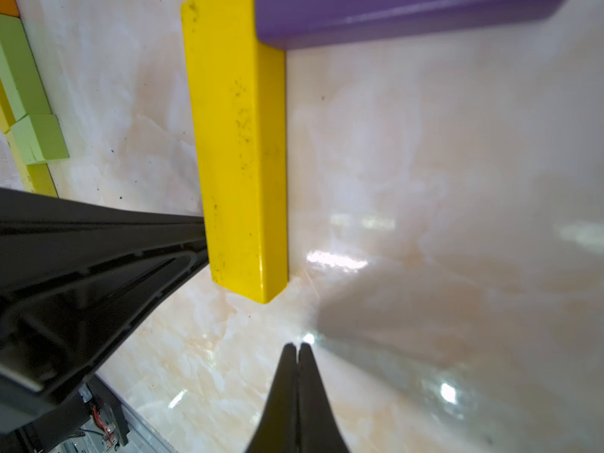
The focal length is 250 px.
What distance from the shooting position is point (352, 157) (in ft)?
0.245

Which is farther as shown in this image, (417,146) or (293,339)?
(293,339)

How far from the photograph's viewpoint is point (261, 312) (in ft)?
0.383

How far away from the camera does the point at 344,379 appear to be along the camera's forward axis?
0.100m

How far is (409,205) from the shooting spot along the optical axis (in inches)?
2.75

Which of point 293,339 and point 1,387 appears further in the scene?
point 293,339

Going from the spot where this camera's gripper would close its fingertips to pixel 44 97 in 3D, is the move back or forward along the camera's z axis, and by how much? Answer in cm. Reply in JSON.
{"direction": "forward", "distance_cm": 8.6}

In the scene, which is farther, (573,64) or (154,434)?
(154,434)

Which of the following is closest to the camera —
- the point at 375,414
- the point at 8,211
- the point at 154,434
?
the point at 8,211

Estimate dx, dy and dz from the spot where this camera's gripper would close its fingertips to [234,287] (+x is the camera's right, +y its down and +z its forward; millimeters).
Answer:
(-26, -27, -1)

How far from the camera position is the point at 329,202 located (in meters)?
0.083

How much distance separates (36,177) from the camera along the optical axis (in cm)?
21.9

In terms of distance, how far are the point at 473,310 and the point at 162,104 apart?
0.461 ft

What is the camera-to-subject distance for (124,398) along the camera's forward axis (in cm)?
29.7

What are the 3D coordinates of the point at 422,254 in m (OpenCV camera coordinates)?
(0.034, 0.007, 0.072)

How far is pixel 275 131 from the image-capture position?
0.256ft

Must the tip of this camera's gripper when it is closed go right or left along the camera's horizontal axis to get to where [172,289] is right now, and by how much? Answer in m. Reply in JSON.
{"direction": "left", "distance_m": 0.054}

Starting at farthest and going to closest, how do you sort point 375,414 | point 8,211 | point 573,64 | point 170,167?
point 170,167
point 375,414
point 8,211
point 573,64

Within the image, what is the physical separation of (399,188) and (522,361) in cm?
5.2

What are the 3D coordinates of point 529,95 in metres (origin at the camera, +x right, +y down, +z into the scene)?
(0.047, -0.025, 0.051)

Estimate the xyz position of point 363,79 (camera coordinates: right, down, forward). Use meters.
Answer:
(0.017, -0.037, 0.067)

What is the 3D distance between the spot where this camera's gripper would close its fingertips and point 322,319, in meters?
0.017

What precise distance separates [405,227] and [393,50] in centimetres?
4.3

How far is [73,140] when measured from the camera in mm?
180

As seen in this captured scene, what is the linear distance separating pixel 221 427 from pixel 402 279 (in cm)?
17.1

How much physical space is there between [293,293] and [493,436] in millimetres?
73
